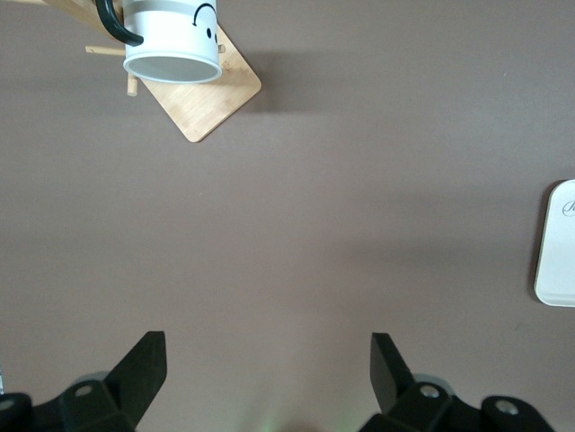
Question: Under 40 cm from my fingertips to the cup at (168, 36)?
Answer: Yep

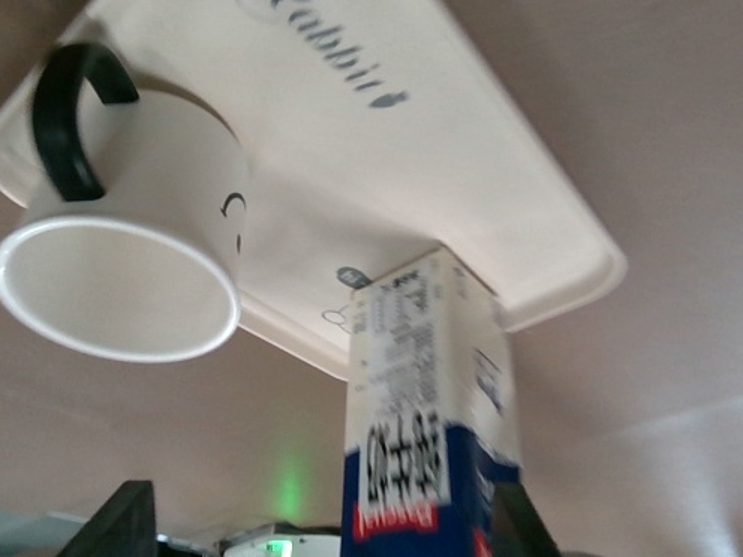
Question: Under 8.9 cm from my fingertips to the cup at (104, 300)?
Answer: Nope

